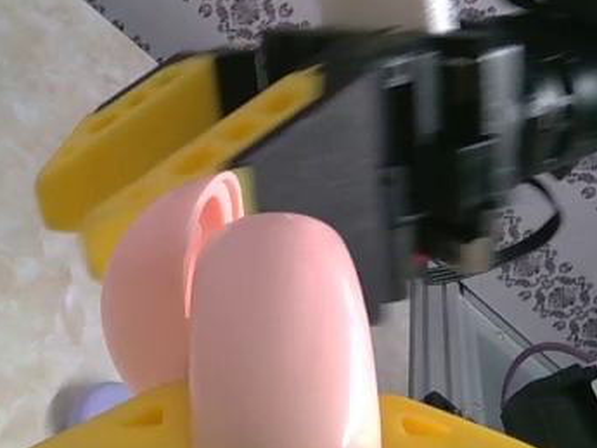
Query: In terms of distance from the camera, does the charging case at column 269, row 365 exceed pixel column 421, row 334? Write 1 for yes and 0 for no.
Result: 0
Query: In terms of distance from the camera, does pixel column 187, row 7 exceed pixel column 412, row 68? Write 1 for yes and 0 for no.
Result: 1
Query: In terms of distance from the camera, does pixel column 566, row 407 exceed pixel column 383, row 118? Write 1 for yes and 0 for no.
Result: 1
